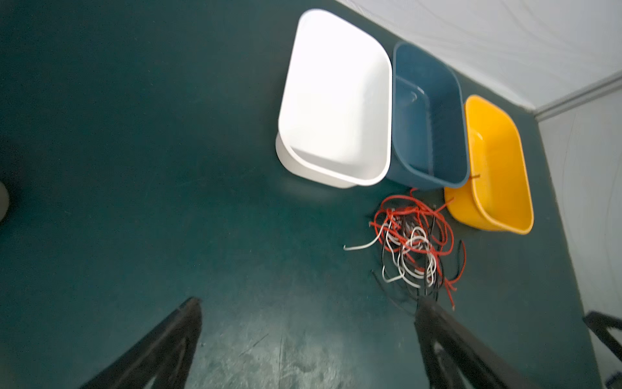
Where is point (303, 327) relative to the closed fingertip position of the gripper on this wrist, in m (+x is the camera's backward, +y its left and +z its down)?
(-0.179, 0.005, 0.113)

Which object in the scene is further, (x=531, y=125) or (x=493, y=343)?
(x=531, y=125)

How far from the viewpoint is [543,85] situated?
60.4cm

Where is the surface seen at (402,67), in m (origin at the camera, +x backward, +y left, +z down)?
(-0.436, -0.191, -0.222)

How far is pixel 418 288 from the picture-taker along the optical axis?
0.350 m

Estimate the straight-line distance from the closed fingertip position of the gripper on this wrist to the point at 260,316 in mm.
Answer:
196

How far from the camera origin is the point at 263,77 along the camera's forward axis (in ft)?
1.119

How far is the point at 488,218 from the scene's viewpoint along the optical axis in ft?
1.169

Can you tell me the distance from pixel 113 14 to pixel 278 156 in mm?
270

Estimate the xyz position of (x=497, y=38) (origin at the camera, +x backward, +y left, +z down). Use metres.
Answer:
(-0.505, -0.440, -0.322)

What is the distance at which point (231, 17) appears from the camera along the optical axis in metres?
0.347

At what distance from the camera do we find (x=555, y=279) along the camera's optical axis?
49.3cm

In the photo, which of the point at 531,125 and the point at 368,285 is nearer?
the point at 368,285

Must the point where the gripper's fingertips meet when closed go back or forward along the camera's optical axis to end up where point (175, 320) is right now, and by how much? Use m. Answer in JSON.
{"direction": "back", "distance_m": 0.017}

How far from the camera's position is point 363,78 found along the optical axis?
39.8 centimetres

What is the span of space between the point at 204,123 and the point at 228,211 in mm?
114

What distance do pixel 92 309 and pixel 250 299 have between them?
0.147m

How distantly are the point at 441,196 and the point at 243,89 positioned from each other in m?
0.399

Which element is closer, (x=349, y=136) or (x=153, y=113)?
(x=153, y=113)

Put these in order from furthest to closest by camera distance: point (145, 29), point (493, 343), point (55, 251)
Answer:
point (493, 343), point (145, 29), point (55, 251)

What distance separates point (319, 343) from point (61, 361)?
24.9cm

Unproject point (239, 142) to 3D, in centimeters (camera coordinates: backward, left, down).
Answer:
(-30.1, 9.3, -5.7)

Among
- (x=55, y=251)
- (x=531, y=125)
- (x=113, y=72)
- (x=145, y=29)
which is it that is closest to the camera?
(x=55, y=251)

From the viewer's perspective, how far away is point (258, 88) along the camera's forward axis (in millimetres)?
332

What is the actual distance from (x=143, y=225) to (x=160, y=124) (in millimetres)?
115

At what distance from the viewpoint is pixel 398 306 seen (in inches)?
12.95

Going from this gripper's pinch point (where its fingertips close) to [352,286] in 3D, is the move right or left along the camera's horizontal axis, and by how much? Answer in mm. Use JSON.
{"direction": "right", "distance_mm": 65}
